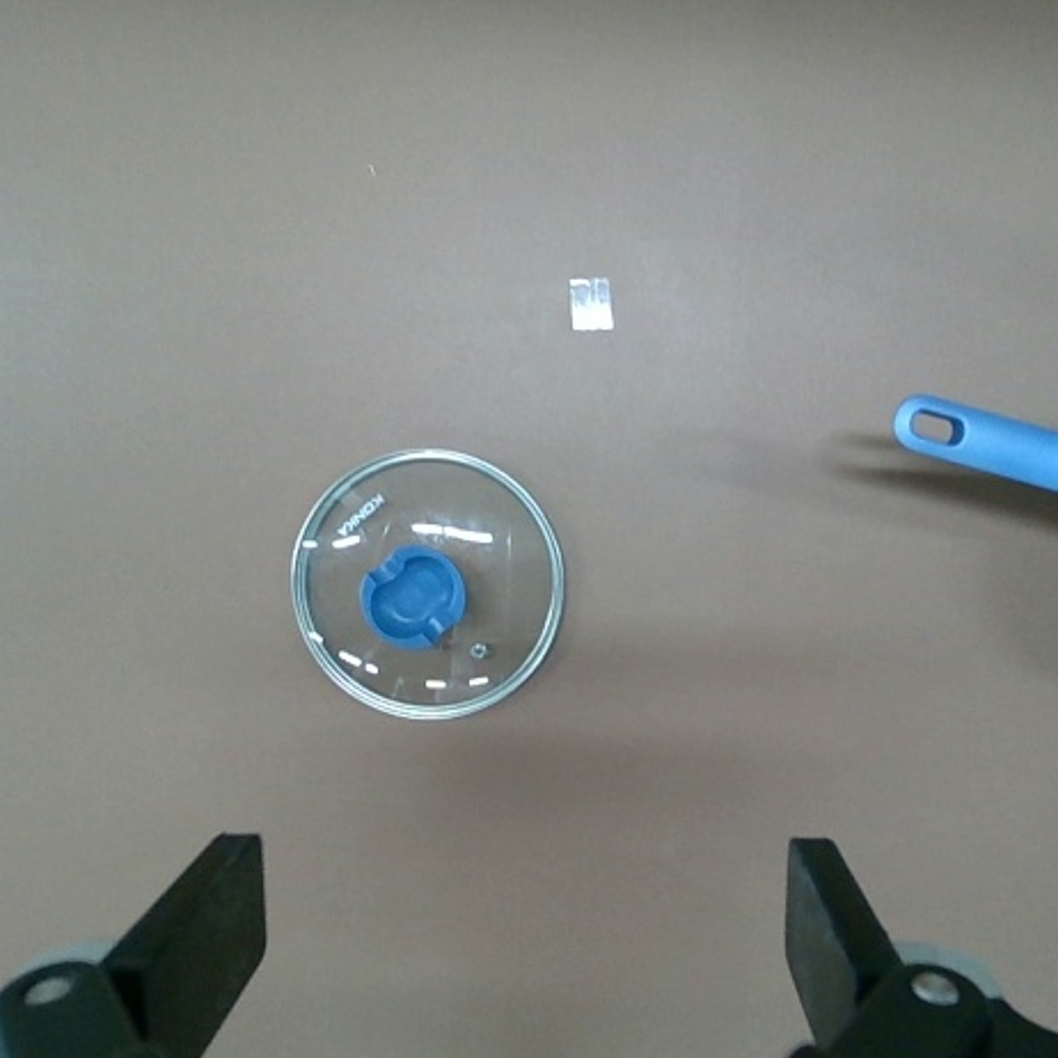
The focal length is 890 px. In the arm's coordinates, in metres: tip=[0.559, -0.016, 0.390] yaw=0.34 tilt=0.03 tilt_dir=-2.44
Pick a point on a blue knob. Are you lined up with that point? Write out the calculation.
Blue knob: at (413, 594)
Going straight down, the gripper lands at: (591, 553)
Error right in the picture ≈ -0.103 m
Error up in the picture ≈ -0.016 m
Picture right, in the arm's axes = (cos(yaw), sin(yaw)) = (cos(0.34), sin(0.34)) = (0.943, 0.333)
Picture up, in the arm's axes = (-sin(yaw), cos(yaw)) = (-0.333, 0.943)
Move = error right * picture right + error up * picture up = -0.103 * (0.943, 0.333) + (-0.016) * (-0.333, 0.943) = (-0.092, -0.049) m
New position = tip + move = (0.559, -0.016) + (-0.092, -0.049) = (0.467, -0.065) m
Length of the move = sqrt((-0.092)^2 + (-0.049)^2) = 0.104 m
Lined up (within 0.02 m)? 0.104 >= 0.02, so no
